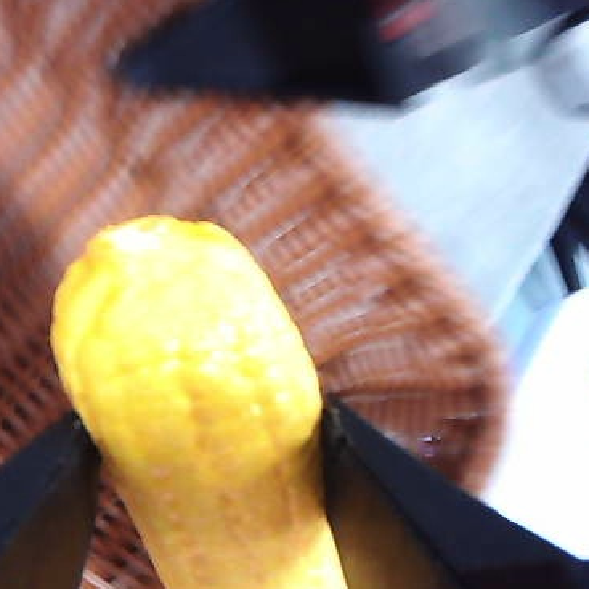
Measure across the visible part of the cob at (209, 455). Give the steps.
Actual span ≈ 4.0 cm
Opposite edges: (123, 499), (321, 400)
Apparent span = √((321 - 123)² + (499 - 400)²) = 221 px
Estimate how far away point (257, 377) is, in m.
0.119
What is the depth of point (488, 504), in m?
0.099
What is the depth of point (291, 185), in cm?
25.4
